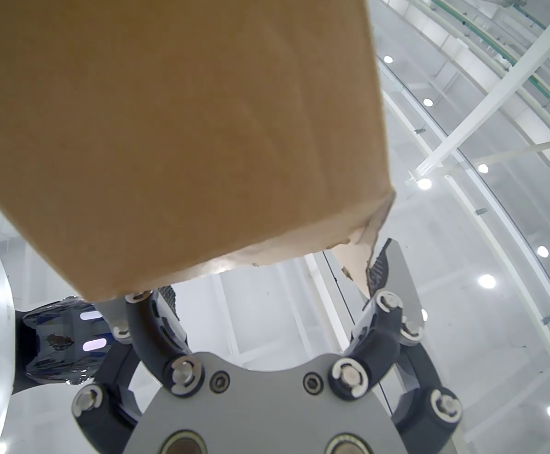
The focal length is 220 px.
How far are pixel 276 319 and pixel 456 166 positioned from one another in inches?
163.56

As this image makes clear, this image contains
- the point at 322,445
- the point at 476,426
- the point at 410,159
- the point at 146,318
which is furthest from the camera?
the point at 410,159

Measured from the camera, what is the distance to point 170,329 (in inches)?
3.01

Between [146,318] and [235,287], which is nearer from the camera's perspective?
[146,318]

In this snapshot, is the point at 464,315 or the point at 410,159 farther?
the point at 410,159

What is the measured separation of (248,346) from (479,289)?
3.955m

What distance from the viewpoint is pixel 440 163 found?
369.9 cm

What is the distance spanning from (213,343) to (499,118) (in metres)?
6.304

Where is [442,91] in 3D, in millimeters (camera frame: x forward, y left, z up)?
(4380, -3392, 2736)

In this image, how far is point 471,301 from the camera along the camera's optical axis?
3.410m

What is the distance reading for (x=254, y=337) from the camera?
3959 millimetres

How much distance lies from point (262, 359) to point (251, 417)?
4.446 metres

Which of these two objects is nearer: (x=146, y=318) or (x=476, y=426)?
(x=146, y=318)

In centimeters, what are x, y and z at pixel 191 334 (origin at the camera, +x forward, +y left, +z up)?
(363.4, 142.3, -184.5)

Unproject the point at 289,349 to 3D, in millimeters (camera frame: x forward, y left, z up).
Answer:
(3900, -257, -2191)

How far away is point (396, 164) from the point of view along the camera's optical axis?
14.142 ft

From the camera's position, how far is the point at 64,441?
8.421 feet

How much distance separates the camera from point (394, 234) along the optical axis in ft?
12.893

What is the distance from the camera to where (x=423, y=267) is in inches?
144.91

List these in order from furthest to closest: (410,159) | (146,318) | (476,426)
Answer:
(410,159) → (476,426) → (146,318)

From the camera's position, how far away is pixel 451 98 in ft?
14.018

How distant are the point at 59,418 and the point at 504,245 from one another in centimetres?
727.4

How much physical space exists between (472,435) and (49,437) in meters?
6.171
